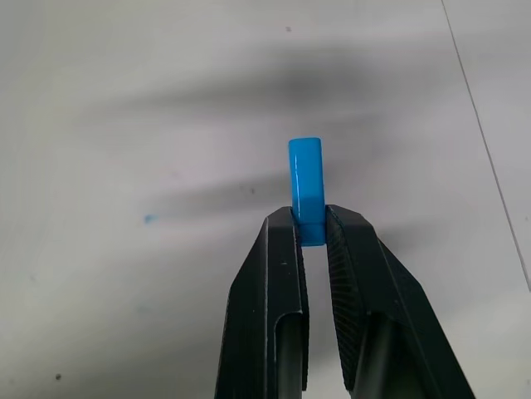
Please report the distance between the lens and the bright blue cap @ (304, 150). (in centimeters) 9.7 cm.
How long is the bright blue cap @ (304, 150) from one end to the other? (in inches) 1.2 in.
